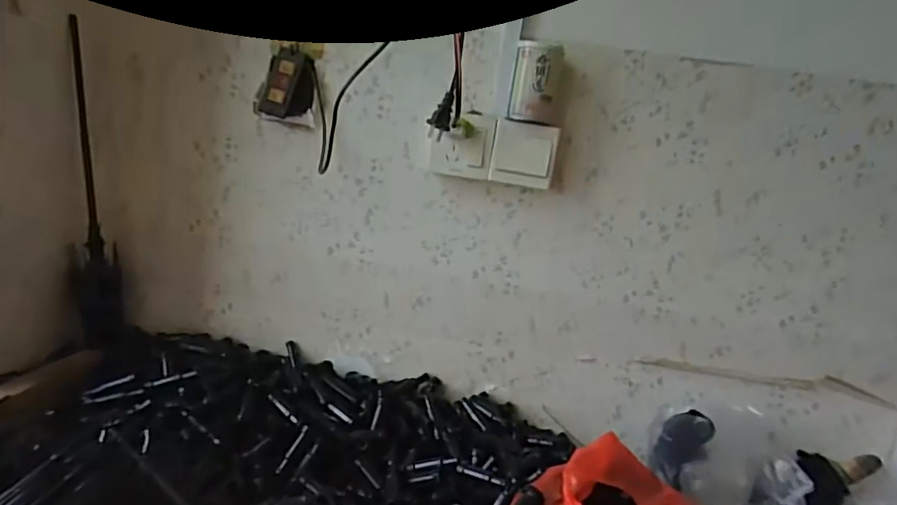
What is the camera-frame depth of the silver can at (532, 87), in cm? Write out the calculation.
Opposite edges: (542, 41), (530, 122)
Real span across the line of sight ≈ 10.8 cm
Span in pixels = √((542 − 530)² + (122 − 41)²) = 82 px
Focal length ≈ 560 px
Depth = focal length × real span ÷ span in pixels = 560 × 10.8 ÷ 82 = 73.8 cm
